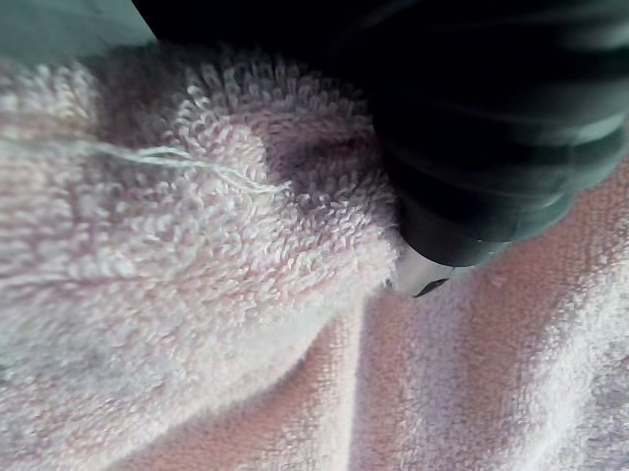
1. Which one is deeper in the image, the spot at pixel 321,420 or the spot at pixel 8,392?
That's the spot at pixel 321,420.
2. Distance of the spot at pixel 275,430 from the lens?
Roughly 97 mm.
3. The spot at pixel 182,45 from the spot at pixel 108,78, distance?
It comes to 19 mm.
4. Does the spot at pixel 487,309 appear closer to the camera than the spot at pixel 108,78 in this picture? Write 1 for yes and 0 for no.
0
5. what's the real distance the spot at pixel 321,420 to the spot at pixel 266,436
Roughly 18 mm.
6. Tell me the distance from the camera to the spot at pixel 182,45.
74 mm or so.
